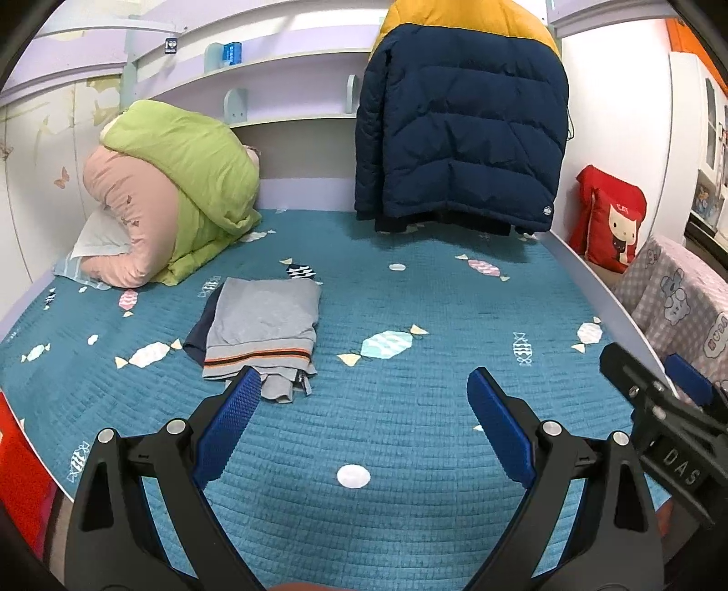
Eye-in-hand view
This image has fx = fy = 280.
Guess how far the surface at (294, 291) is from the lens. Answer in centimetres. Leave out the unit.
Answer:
54.9
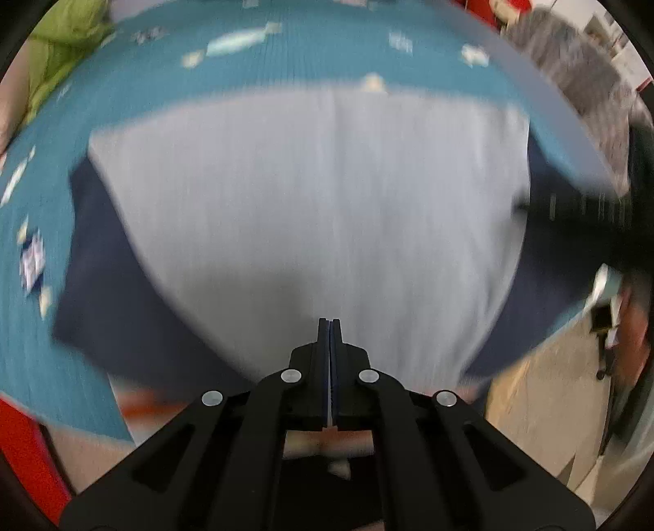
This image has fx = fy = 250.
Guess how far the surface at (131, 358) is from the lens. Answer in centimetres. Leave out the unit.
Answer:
13.9
